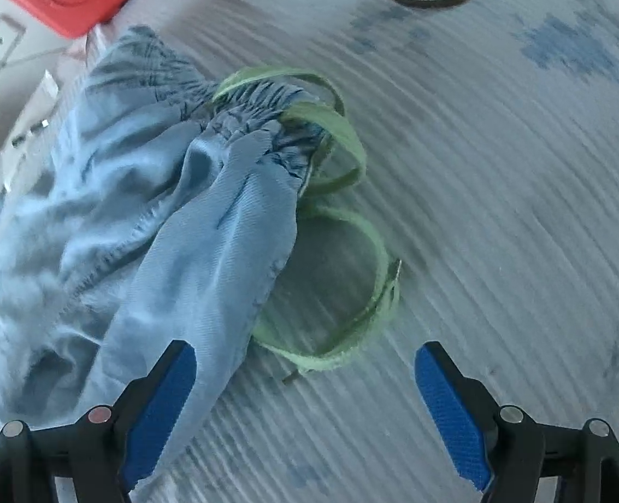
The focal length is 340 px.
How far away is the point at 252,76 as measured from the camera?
6.29 inches

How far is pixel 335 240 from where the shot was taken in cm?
16.5

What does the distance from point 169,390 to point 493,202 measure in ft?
0.505

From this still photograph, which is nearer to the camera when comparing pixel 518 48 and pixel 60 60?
pixel 518 48

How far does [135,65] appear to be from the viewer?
0.204 meters

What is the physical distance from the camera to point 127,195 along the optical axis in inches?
7.17

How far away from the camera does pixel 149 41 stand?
0.211m

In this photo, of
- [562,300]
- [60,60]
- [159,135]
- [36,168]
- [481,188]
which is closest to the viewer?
[562,300]

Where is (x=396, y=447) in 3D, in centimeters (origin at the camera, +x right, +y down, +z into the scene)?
(4.1, 9.2, 13.5)

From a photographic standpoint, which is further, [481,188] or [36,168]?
[36,168]

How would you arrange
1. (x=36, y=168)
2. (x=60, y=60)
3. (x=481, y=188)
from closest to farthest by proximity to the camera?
(x=481, y=188) < (x=36, y=168) < (x=60, y=60)

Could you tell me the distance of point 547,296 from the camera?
0.408 ft

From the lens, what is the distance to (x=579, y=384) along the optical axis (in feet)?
0.358

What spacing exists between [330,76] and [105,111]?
156 mm

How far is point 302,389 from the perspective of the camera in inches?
6.16

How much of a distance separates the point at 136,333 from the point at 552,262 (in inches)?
8.22

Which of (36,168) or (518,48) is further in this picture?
(36,168)

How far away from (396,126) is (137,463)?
7.13 inches

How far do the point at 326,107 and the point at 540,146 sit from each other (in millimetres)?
112

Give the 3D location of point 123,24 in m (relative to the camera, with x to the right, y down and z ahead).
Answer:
(-0.259, -0.316, 0.335)

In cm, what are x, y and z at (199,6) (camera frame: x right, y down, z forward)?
(-11.3, -25.4, 26.7)

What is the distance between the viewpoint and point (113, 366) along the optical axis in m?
0.160

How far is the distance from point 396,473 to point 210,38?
1.114 feet
